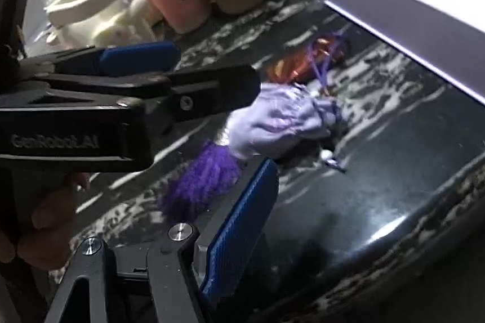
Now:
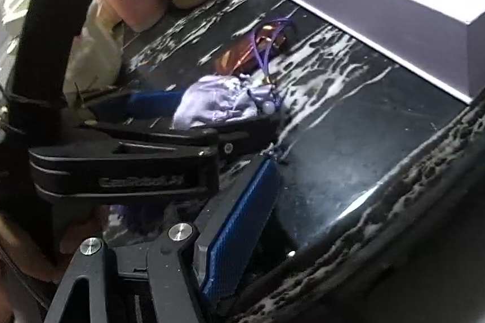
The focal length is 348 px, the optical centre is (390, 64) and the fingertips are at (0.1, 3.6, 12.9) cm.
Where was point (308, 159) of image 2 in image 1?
[366, 168]
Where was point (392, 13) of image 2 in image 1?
[446, 36]
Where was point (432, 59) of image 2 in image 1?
[484, 82]
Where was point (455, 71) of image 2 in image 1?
out of view
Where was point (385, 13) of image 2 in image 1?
[439, 35]
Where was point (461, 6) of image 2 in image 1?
out of view
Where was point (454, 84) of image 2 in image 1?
out of view
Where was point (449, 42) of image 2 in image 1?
out of view
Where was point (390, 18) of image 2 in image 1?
[443, 40]
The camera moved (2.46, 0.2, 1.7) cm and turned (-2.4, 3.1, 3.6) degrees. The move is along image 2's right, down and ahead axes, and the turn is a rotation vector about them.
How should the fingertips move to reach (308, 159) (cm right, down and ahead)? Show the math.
Match in image 1: (366, 168)
Lens distortion: too large to triangulate
Estimated depth ≈ 18.8 cm
Right of the camera ≈ -4.6 cm
Down from the camera ≈ 5.3 cm
From the fingertips = (right, down, depth) - fingertips = (-4.6, 5.3, 18.8) - (0.1, 3.6, 12.9) = (-4.7, 1.7, 5.9) cm
Would the fingertips close on that exact spot? no
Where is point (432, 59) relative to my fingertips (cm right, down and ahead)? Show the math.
Match in image 1: (484, 82)
Lens distortion: too large to triangulate
Estimated depth ≈ 19.3 cm
Right of the camera = (x - centre x) * depth / focal length = (432 - 390) * 19.3 / 348 = 2.3 cm
Down from the camera = (y - centre y) * depth / focal length = (59 - 64) * 19.3 / 348 = -0.3 cm
From the fingertips = (right, down, depth) - fingertips = (2.3, -0.3, 19.3) - (0.1, 3.6, 12.9) = (2.2, -3.9, 6.4) cm
Would the fingertips close on that exact spot? no
